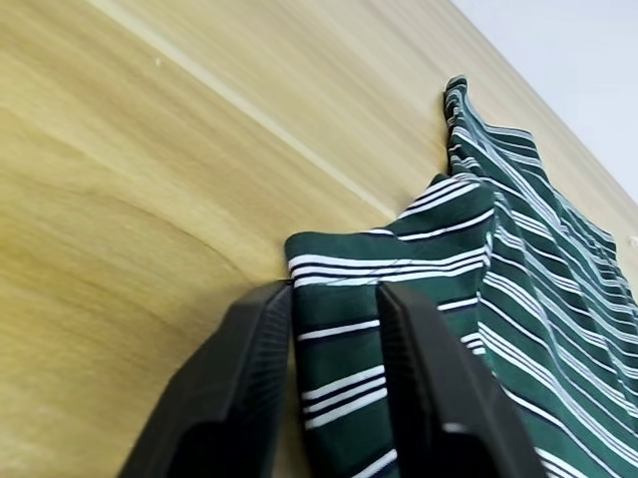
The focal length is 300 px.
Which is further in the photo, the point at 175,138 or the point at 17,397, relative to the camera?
the point at 175,138

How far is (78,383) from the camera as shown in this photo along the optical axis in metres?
0.063

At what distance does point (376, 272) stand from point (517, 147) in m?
0.264

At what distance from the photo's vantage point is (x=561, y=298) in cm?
22.0

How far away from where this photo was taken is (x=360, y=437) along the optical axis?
8.7cm

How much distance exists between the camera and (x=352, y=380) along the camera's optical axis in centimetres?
9.3

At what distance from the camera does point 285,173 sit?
0.130 meters

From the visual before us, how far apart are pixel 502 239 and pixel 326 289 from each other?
0.464 ft

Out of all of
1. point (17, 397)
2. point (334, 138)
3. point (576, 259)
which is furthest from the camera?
point (576, 259)

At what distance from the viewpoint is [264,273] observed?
104 millimetres

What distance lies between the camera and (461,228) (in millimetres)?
159

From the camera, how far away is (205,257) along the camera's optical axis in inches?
3.73

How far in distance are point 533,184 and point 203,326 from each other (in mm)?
307

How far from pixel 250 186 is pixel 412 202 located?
0.097 meters

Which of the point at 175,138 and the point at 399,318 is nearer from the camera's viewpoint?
the point at 399,318

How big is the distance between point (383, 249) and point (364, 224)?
15 mm

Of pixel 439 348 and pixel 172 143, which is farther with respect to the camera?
pixel 172 143

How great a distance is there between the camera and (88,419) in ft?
0.202

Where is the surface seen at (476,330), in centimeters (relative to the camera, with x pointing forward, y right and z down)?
(13.4, 7.2, 4.1)

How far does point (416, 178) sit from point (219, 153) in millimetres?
125

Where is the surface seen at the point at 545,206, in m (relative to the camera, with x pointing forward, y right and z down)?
(0.274, 0.204, -0.029)

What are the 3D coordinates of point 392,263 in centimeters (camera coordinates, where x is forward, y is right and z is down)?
(13.0, 3.2, 1.1)

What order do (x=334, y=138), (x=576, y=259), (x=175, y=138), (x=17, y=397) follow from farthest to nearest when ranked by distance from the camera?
(x=576, y=259), (x=334, y=138), (x=175, y=138), (x=17, y=397)
